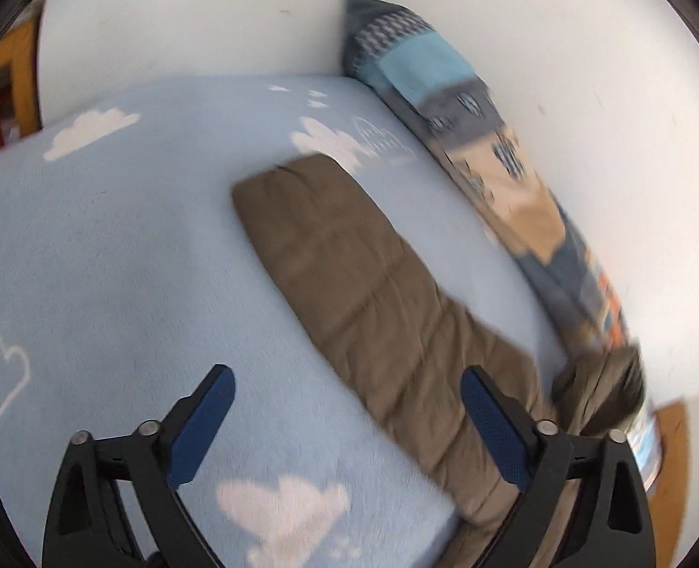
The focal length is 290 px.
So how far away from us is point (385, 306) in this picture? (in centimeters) It's about 24.8 centimeters away.
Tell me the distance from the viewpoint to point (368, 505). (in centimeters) Estimated at 18.2 centimeters.
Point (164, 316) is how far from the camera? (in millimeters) The depth is 170 millimeters.
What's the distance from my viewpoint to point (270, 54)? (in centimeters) It's roughly 35.5 centimeters from the lens.
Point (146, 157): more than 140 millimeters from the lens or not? Yes
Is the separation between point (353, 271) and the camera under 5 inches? No
